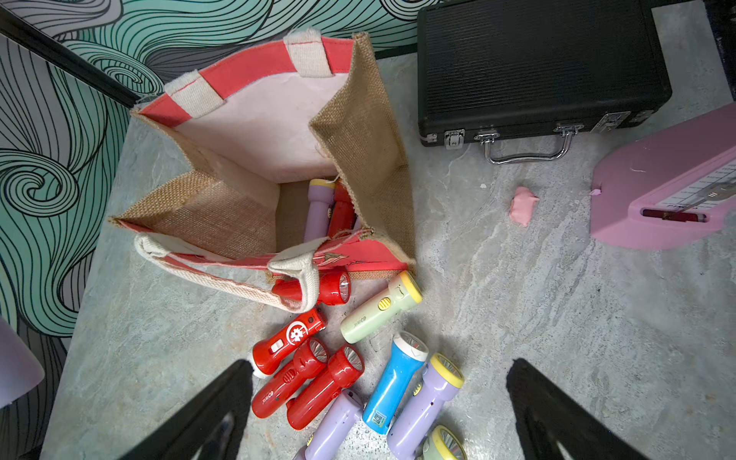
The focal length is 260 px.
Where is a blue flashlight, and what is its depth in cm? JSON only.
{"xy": [410, 352], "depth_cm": 32.4}
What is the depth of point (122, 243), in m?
0.532
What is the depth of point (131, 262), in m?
0.514
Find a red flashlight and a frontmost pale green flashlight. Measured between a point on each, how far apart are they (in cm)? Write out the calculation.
Red flashlight: at (343, 371), depth ≈ 34.6 cm
Frontmost pale green flashlight: at (443, 436), depth ≈ 32.4 cm
Gap in the image plane ≈ 14.3 cm
Depth gap = 34.6 - 32.4 = 2.2 cm
Total distance = sqrt(gap in the image plane^2 + depth gap^2) = sqrt(14.3^2 + 2.2^2) = 14.5 cm
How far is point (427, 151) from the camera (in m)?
0.426
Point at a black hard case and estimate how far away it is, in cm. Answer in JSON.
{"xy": [527, 66], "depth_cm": 35.8}
